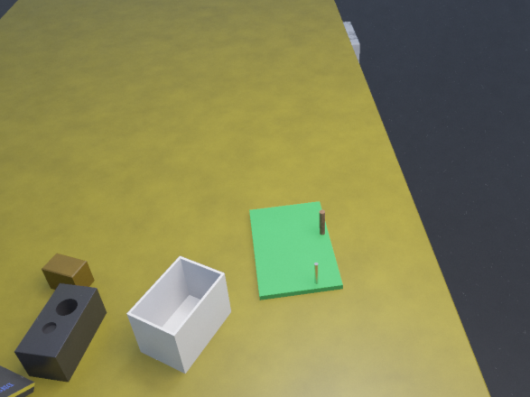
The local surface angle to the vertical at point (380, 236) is 90 degrees.
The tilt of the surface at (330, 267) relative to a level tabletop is 0 degrees.
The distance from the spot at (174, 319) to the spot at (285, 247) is 19.3 centimetres.
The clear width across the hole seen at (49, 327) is 1.7 centimetres.
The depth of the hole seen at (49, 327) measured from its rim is 0.6 centimetres.
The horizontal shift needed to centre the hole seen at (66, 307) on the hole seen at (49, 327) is 3.4 centimetres.
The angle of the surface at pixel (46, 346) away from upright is 90 degrees.
